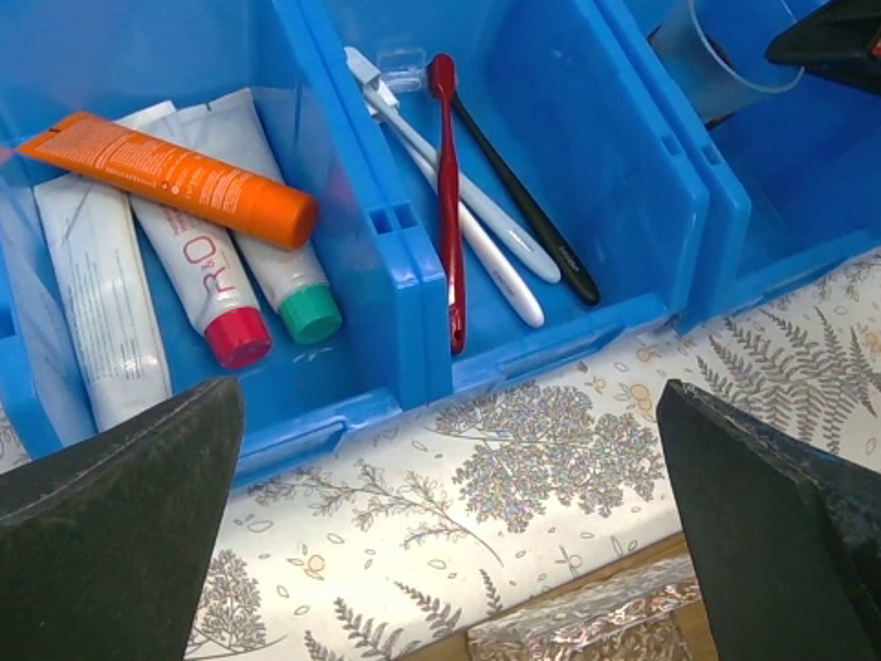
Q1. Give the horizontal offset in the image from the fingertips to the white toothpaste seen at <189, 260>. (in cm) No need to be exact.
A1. It's 13 cm to the left.

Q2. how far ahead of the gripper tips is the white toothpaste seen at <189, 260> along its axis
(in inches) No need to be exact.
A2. About 6 in, forward only.

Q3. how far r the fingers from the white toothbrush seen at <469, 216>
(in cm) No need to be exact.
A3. 28 cm, roughly.

